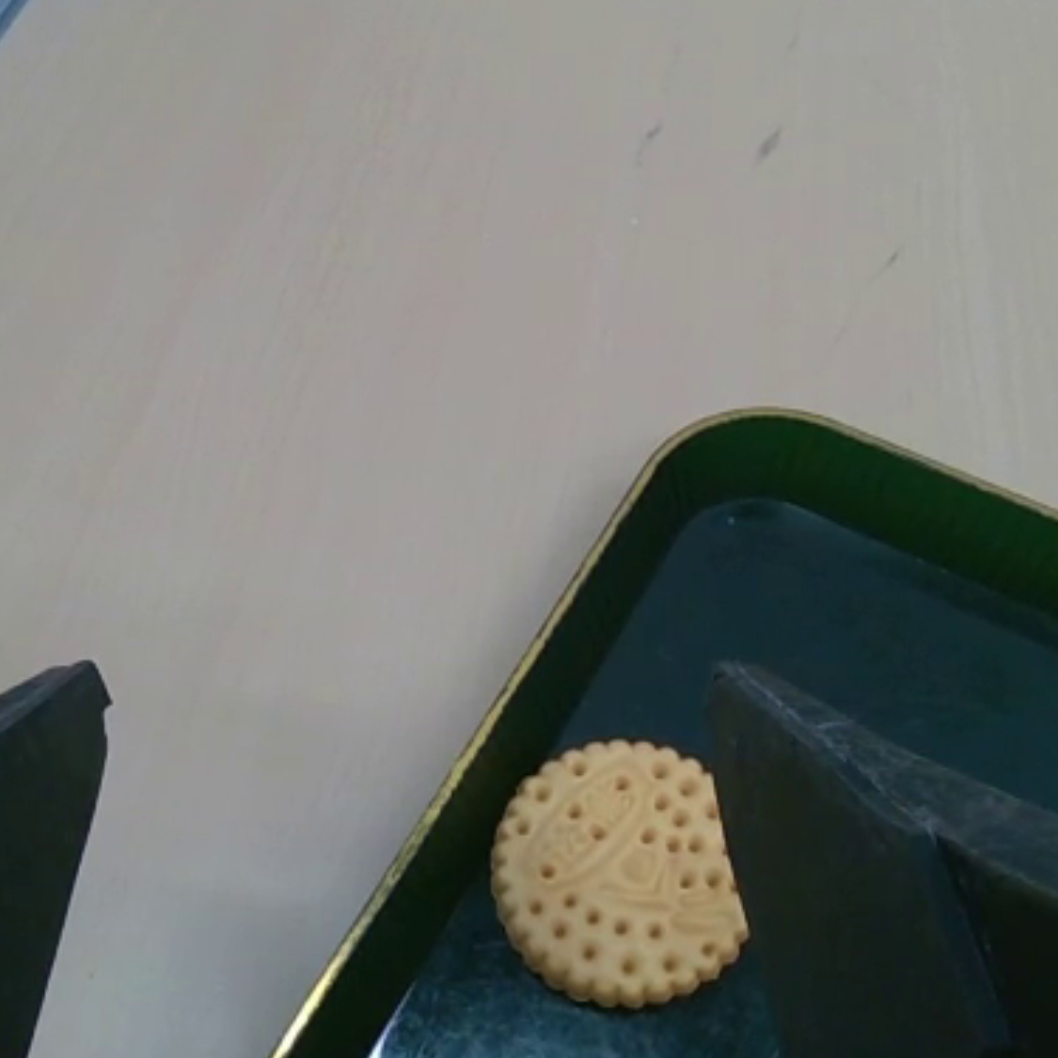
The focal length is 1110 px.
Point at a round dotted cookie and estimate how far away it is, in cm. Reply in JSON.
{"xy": [613, 881], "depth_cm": 19.5}
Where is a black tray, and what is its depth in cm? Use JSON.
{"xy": [1039, 655], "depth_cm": 22.8}
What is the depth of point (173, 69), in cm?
35.5
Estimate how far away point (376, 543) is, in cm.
25.4
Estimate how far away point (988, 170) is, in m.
0.308
